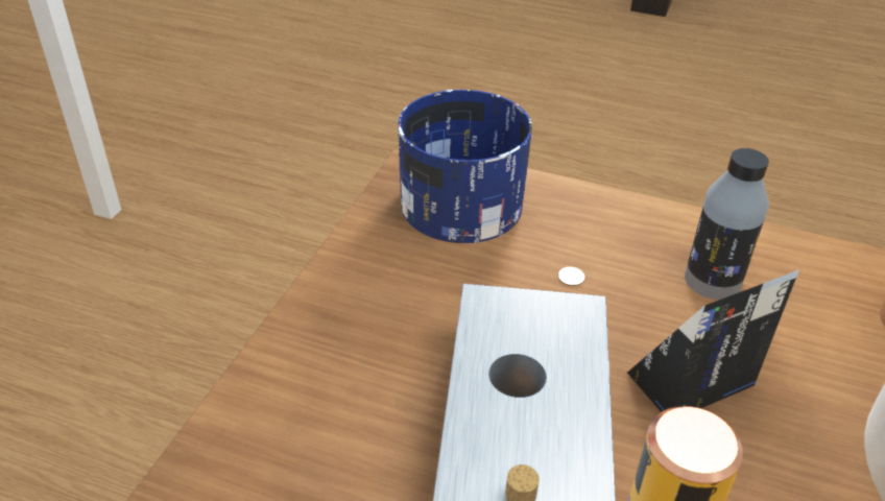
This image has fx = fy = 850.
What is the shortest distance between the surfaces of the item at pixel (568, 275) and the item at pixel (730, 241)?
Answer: 9 centimeters.
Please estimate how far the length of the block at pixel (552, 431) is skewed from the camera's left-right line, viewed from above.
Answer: 84 degrees.
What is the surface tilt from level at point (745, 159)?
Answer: 0 degrees.
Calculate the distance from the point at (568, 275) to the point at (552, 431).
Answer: 23 centimeters.
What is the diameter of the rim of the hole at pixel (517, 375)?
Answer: 4 centimeters.
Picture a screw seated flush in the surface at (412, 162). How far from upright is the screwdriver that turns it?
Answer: 89 degrees.
